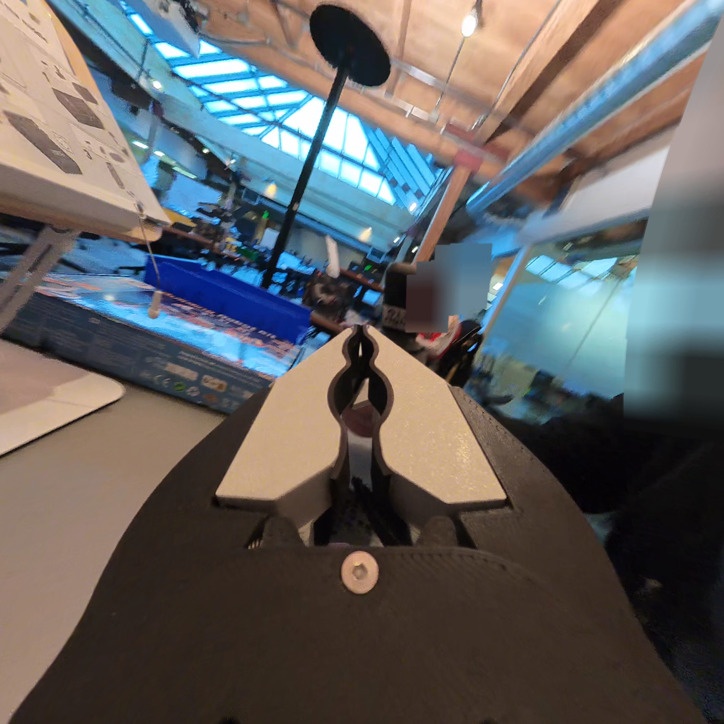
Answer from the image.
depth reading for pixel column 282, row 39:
11.8 feet.
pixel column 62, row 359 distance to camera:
1.1 feet.
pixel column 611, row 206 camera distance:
9.5 feet.
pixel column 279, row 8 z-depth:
10.3 feet.
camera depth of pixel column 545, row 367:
11.8 feet.
